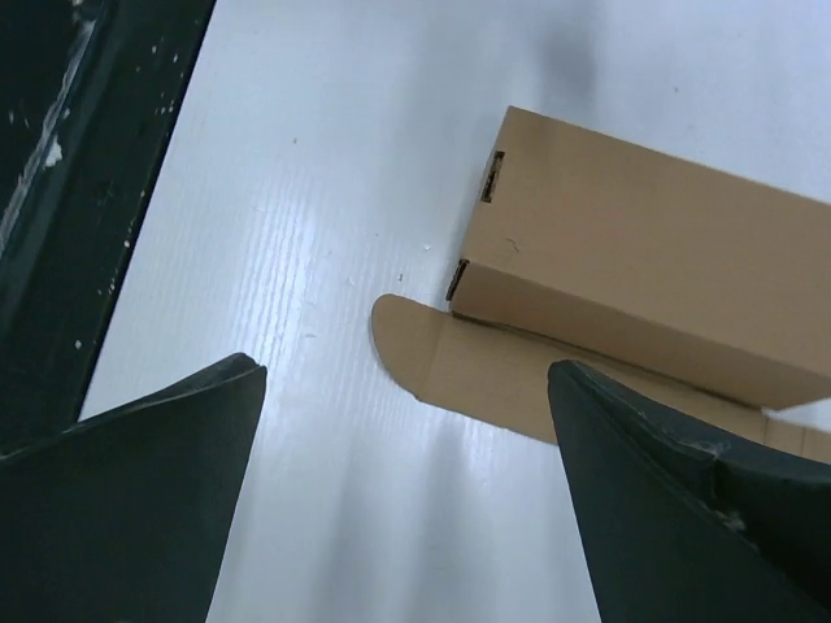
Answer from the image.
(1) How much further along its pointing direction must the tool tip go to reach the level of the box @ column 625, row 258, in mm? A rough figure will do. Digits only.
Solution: 86
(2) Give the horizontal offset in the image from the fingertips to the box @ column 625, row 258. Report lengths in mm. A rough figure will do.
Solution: 99 right
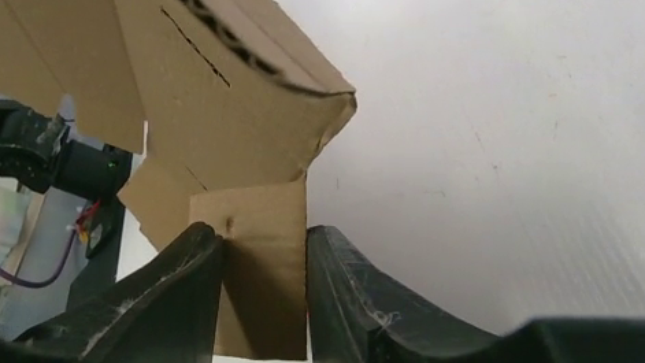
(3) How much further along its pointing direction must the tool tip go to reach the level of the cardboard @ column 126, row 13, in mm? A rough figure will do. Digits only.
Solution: 41
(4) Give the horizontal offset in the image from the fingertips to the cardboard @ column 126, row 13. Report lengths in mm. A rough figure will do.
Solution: 36 left
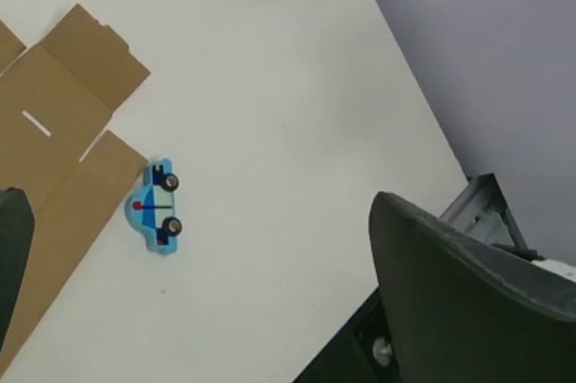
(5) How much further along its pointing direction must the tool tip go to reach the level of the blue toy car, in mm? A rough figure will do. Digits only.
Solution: 184
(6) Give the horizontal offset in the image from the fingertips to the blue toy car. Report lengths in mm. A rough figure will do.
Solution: 52 left
